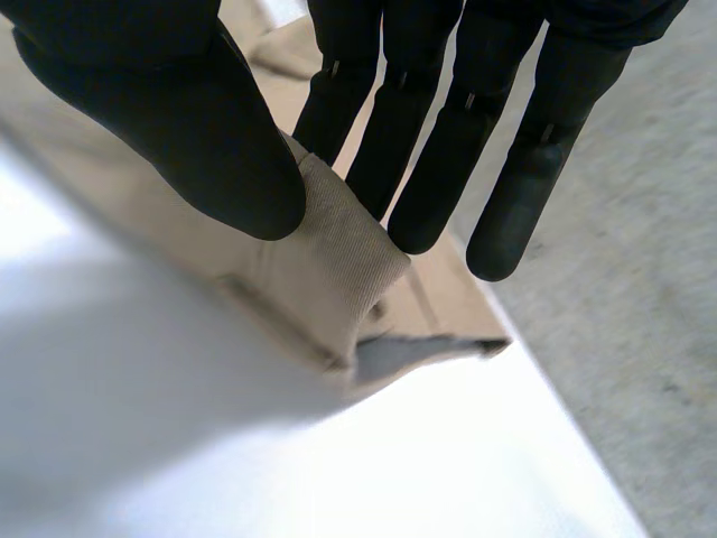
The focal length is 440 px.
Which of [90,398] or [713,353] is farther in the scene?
[713,353]

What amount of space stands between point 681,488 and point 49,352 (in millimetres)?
590

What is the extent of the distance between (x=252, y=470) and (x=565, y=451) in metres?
0.38

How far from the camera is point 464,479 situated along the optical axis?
0.26 m

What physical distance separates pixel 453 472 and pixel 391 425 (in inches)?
2.04

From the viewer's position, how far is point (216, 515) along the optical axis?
14.0 cm

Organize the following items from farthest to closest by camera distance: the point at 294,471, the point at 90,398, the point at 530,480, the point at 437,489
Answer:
the point at 530,480
the point at 437,489
the point at 294,471
the point at 90,398

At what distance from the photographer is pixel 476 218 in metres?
0.56

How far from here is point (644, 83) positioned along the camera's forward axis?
46.1 centimetres

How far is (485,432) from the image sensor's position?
1.032ft

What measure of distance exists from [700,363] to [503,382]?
0.23 metres

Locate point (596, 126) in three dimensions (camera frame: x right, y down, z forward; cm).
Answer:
(26.9, -15.5, 48.6)

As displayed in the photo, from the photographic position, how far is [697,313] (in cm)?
45.0

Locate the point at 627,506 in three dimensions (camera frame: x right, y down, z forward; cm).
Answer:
(30.6, 26.9, 48.9)

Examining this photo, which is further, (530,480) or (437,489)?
(530,480)

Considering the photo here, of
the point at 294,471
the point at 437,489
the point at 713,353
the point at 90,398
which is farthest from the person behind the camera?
the point at 713,353

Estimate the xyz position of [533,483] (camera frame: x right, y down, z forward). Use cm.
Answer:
(13.5, 16.4, 33.0)

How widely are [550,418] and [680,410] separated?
0.14 meters

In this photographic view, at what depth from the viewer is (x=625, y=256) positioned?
479mm

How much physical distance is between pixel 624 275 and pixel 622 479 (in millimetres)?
230

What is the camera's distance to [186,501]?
0.14m

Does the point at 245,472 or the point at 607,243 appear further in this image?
the point at 607,243

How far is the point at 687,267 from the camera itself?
452 mm
